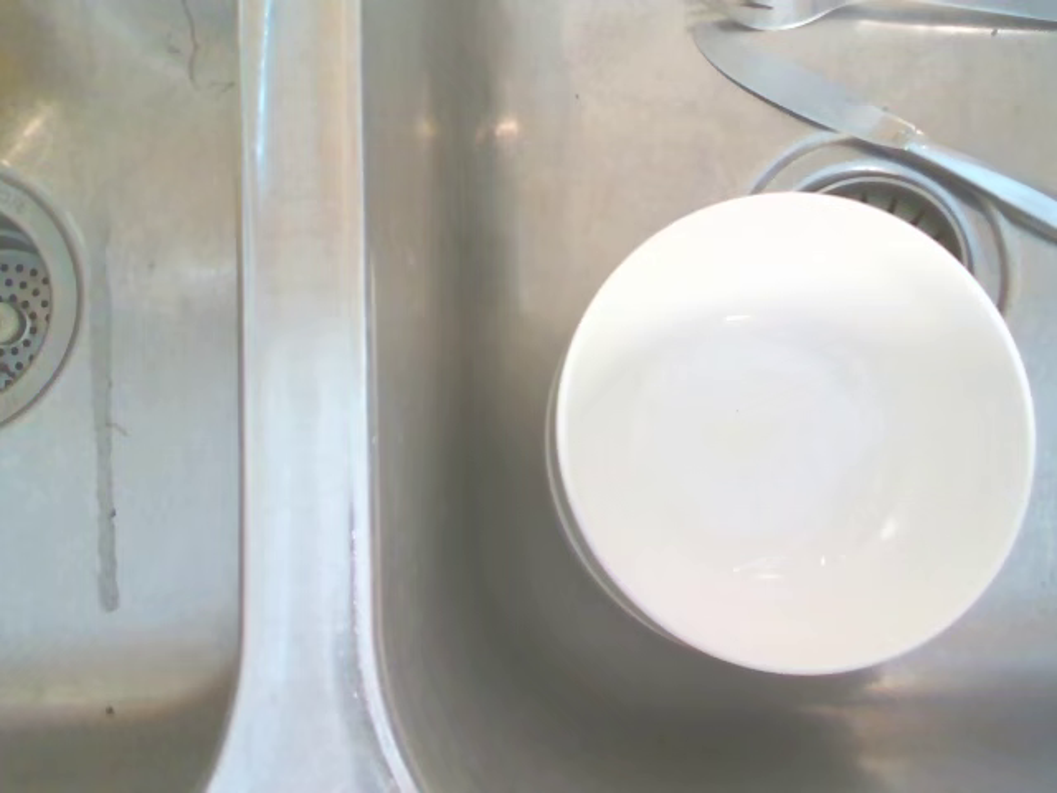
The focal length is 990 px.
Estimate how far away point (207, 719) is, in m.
0.392
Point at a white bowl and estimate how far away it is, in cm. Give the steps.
Pixel: (795, 422)
Edges: (566, 356), (1022, 508)
Size in pixels = sqrt((1022 - 566)^2 + (508 - 356)^2) = 481 px
Physical size ≈ 14.5 cm
Distance from the camera = focal length * physical size / size in pixels = 990 * 14.5 / 481 = 29.8 cm
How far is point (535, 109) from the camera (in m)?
0.409
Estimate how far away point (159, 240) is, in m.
0.405
